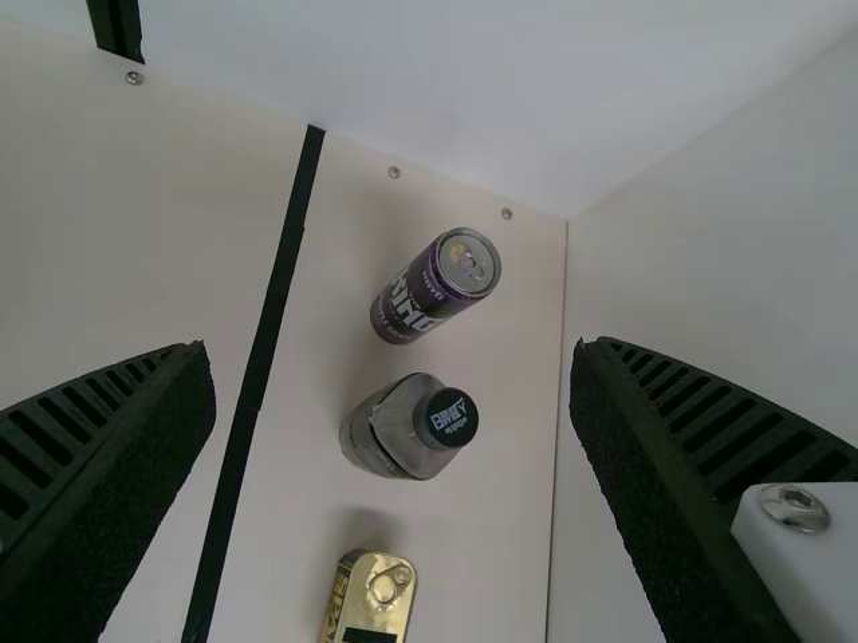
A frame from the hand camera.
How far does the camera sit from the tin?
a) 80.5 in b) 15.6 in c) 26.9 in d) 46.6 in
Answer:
b
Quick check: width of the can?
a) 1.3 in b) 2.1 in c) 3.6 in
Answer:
b
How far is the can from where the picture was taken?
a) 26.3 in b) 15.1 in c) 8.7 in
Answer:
b
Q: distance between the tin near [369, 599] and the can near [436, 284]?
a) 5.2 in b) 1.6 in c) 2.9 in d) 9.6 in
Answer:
d
